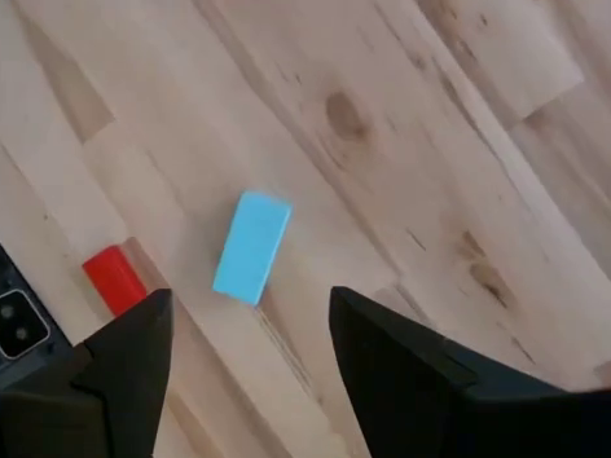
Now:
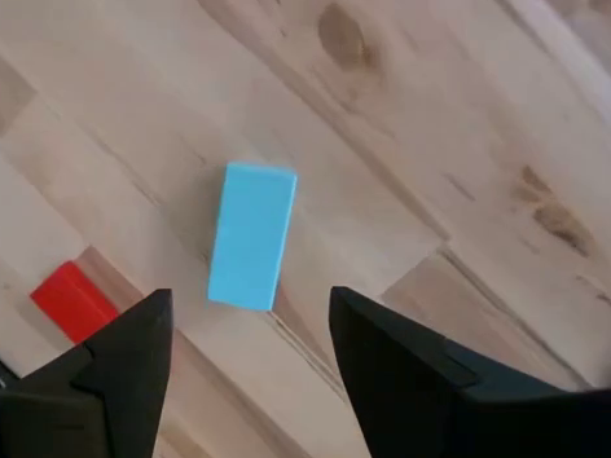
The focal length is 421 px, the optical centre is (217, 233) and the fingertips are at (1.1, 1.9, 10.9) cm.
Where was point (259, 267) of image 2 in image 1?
[253, 270]
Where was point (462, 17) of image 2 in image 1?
[433, 116]
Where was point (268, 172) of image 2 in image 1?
[271, 202]
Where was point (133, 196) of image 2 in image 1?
[171, 205]
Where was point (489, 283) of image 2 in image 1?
[429, 316]
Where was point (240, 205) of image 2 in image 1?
[246, 223]
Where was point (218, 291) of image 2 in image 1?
[221, 285]
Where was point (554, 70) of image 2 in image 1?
[496, 167]
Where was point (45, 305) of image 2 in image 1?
[92, 275]
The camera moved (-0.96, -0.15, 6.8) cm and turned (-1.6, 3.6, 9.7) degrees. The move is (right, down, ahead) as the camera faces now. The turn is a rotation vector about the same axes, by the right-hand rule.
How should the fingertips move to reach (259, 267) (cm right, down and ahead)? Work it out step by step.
Same point in image 1: (253, 270)
Lens distortion: small
Without the rotation = (253, 270) rotated by (1.6, -3.6, -9.7) degrees = (231, 254)
Disparity in x = 231 - 259 = -28 px
Pixels from centre = 231 - 217 = 14 px
Depth = (focal length × move right - pixels from centre × move ahead) / disparity = (421 × (-0.96) - 14 × 6.8) / (-28) = (-404.16 - 95.2) / (-28) = -499.36 / (-28) = 17.8 cm
Right of the camera = (x - centre x) × depth / focal length = (259 - 217) × 17.8 / 421 = 1.8 cm
Down from the camera = (y - centre y) × depth / focal length = (267 - 233) × 17.8 / 421 = 1.4 cm
From the fingertips = (right, down, depth) - fingertips = (1.8, 1.4, 17.8) - (1.1, 1.9, 10.9) = (0.7, -0.5, 6.9) cm
Would the fingertips close on that exact spot? no
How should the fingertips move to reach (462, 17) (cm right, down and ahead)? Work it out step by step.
Same point in image 1: (433, 116)
Lens distortion: small
Without the rotation = (433, 116) rotated by (1.6, -3.6, -9.7) degrees = (379, 75)
Disparity in x = 379 - 462 = -83 px
Pixels from centre = 379 - 217 = 162 px
Depth = (focal length × move right - pixels from centre × move ahead) / disparity = (421 × (-0.96) - 162 × 6.8) / (-83) = (-404.16 - 1101.6) / (-83) = -1505.76 / (-83) = 18.1 cm
Right of the camera ≈ 10.7 cm
Down from the camera ≈ -9.4 cm
From the fingertips = (right, down, depth) - fingertips = (10.7, -9.4, 18.1) - (1.1, 1.9, 10.9) = (9.6, -11.3, 7.2) cm
Would the fingertips close on that exact spot? no
